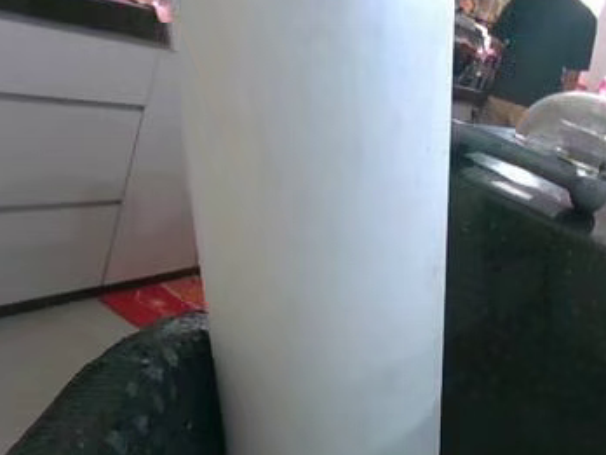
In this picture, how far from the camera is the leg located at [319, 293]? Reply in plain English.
Maybe 7.9 cm.
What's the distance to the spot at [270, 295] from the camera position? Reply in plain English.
Its depth is about 8.0 cm.
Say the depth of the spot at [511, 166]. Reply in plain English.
74.8 cm from the camera.
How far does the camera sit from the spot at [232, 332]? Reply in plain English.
Roughly 8.5 cm.
